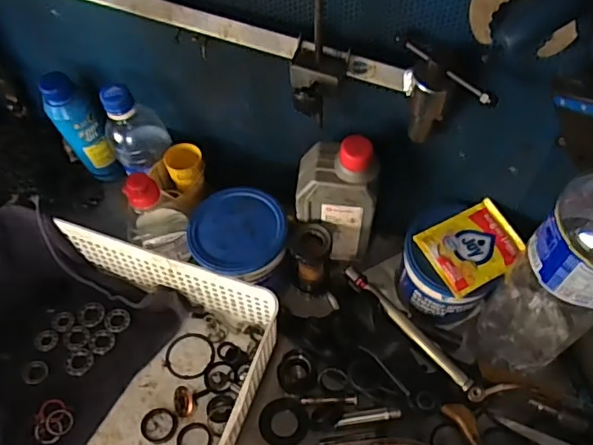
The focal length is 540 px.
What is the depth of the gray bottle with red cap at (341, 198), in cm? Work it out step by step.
Opposite edges: (350, 134), (340, 261)
Actual size across the line of sight: about 13.2 cm
Apparent size = sqrt((350 - 340)^2 + (261 - 134)^2) = 127 px
Distance = focal length * actual size / apparent size = 540 * 13.2 / 127 = 56.1 cm
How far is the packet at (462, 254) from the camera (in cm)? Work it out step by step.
Opposite edges: (436, 273), (507, 220)
Actual size across the line of sight: about 9.1 cm
Apparent size = sqrt((507 - 436)^2 + (273 - 220)^2) = 89 px
Distance = focal length * actual size / apparent size = 540 * 9.1 / 89 = 55.2 cm
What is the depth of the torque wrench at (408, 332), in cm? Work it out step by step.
Opposite edges: (347, 268), (472, 389)
Actual size across the line of sight: about 19.0 cm
Apparent size = sqrt((472 - 347)^2 + (389 - 268)^2) = 174 px
Distance = focal length * actual size / apparent size = 540 * 19.0 / 174 = 59.0 cm
